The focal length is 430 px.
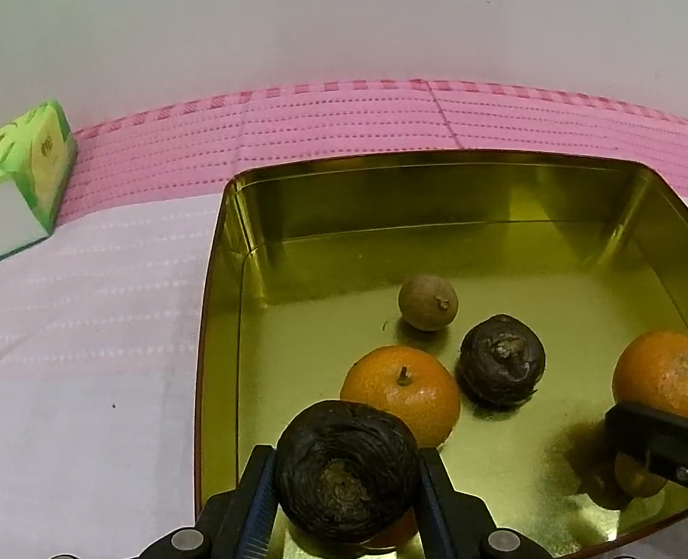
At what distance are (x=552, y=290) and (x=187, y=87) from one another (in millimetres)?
352

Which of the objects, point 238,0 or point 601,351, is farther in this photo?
point 238,0

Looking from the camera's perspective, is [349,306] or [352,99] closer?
[349,306]

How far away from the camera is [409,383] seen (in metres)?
0.136

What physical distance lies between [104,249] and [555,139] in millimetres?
341

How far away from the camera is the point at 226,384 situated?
6.04 inches

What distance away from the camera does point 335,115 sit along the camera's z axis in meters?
0.332

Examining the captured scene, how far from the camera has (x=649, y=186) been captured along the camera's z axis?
0.661 feet

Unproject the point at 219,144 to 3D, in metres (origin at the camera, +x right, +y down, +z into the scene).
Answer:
(-0.095, -0.107, 0.313)

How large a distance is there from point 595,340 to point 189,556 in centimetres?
19.3

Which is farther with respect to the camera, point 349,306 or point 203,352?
point 349,306

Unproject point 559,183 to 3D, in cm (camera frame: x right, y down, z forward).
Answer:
(11.8, -5.7, 21.4)

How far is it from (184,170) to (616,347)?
0.963 ft

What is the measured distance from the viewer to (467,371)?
0.162 meters

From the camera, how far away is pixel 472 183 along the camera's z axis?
0.703ft

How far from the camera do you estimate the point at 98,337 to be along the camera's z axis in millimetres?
196

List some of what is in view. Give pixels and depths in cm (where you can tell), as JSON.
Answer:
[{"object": "gold tin", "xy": [229, 306]}, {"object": "longan", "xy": [427, 303], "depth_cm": 17.4}, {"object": "tissue pack", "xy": [5, 187], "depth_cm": 22.0}, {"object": "dark fruit", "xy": [503, 369], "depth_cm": 15.3}]

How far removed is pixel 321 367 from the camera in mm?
180
